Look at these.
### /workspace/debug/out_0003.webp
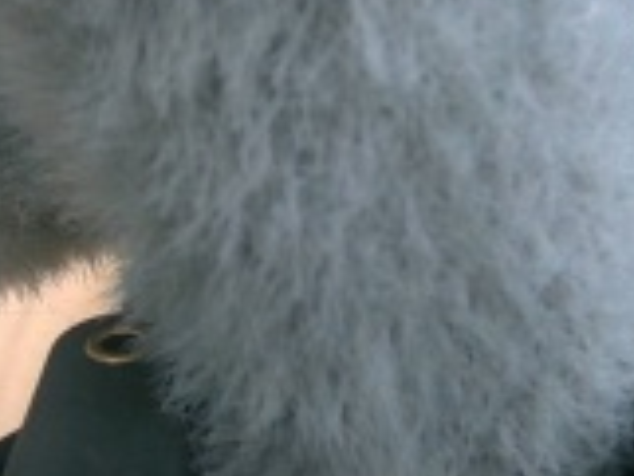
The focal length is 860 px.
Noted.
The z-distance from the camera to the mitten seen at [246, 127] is 0.062 m.
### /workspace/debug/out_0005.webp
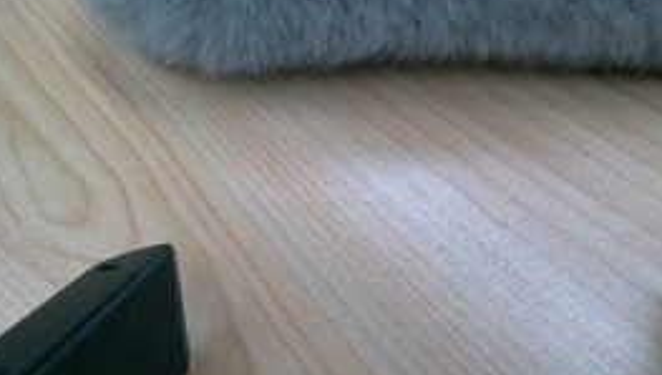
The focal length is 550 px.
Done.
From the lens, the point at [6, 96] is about 0.136 m away.
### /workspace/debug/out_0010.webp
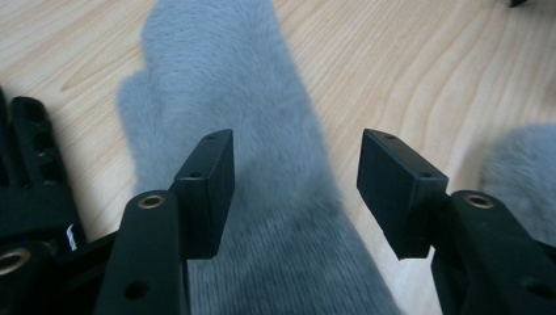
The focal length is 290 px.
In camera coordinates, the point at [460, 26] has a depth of 0.202 m.
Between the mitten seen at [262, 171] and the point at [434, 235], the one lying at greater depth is the mitten seen at [262, 171].
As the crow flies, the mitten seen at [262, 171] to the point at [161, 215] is 0.075 m.
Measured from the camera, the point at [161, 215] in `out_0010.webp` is 0.068 m away.
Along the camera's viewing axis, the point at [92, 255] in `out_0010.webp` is 0.066 m out.
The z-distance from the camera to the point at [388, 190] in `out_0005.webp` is 0.113 m.
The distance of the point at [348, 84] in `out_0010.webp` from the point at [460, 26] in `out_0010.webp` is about 0.102 m.
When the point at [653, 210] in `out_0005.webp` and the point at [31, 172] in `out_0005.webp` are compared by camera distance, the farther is the point at [31, 172] in `out_0005.webp`.
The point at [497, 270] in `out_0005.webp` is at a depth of 0.101 m.
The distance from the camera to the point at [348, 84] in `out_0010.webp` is 0.178 m.
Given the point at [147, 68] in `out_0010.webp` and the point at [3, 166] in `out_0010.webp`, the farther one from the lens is the point at [147, 68] in `out_0010.webp`.
